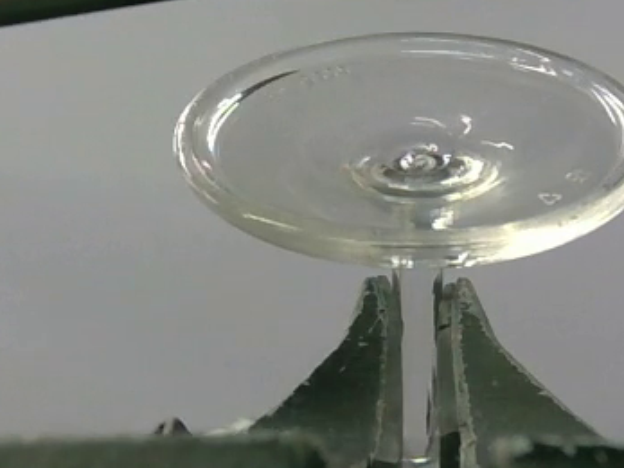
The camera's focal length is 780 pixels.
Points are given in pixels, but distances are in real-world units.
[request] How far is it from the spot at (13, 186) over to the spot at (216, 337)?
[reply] Roughly 222 mm.
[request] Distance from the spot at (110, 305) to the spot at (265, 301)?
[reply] Roughly 133 mm.
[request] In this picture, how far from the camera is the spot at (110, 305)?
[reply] Roughly 718 mm.
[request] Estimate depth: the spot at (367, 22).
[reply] Roughly 802 mm.
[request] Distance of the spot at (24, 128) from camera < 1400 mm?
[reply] Yes.
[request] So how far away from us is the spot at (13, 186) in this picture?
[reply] Roughly 729 mm.
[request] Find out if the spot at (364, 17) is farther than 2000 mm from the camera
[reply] No.
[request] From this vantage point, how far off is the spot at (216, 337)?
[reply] Roughly 723 mm.
